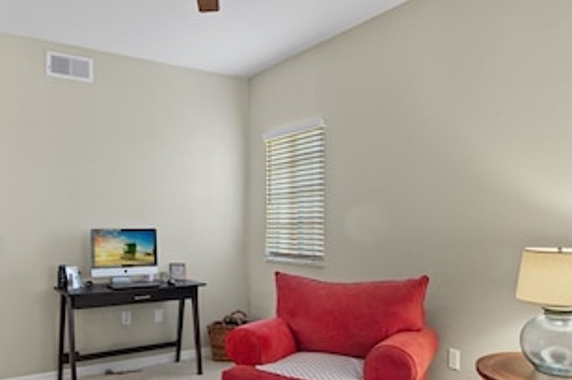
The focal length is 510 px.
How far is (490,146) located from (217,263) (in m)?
2.87

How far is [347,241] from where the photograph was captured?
3.86 m

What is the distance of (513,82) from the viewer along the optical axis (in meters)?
2.79

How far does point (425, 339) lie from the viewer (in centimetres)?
270

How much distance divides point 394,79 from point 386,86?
3.1 inches

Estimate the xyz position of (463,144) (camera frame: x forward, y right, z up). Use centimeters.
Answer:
(304, 106, 26)

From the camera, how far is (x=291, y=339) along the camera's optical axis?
9.83 feet

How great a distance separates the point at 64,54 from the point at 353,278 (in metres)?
2.92

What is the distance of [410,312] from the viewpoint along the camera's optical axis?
2.79 metres

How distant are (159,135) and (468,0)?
280 centimetres

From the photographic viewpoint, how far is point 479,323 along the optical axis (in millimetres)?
2826

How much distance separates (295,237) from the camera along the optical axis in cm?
445

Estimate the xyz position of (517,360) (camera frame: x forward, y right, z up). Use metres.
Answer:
(2.28, 1.07, -0.79)

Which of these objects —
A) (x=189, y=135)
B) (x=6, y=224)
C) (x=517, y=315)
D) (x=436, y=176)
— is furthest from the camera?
(x=189, y=135)

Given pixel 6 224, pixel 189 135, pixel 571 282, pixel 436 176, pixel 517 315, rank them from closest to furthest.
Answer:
1. pixel 571 282
2. pixel 517 315
3. pixel 436 176
4. pixel 6 224
5. pixel 189 135

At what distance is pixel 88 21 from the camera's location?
12.3 feet

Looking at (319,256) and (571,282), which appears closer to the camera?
(571,282)

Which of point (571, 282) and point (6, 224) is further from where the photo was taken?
point (6, 224)

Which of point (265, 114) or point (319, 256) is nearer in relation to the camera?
point (319, 256)

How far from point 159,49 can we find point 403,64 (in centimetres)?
207

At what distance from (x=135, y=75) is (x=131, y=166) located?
2.62ft

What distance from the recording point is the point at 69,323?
3.67 meters

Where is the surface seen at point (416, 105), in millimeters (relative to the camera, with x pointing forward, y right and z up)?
(3355, 854, 541)
